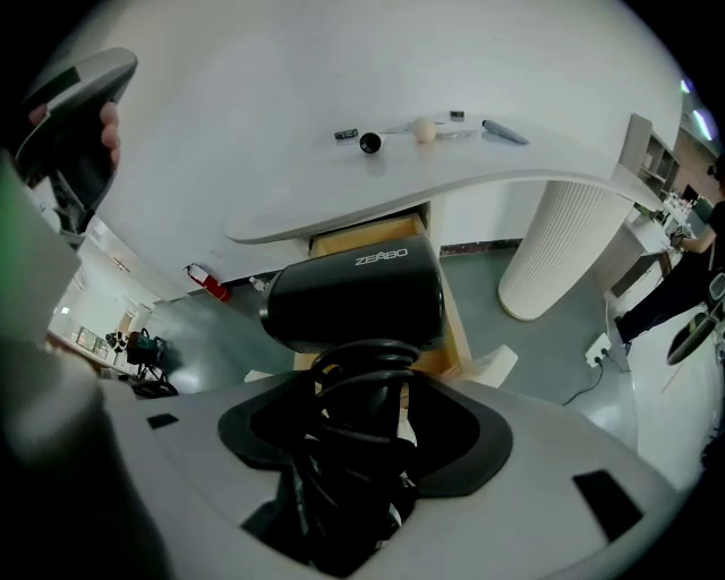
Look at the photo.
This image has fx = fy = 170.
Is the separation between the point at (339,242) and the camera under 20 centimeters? no
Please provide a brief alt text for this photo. Fisheye view of a white table with small objects.
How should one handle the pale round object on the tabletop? Grasp it gently so it does not roll.
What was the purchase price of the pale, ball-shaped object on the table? The photo cannot show its price.
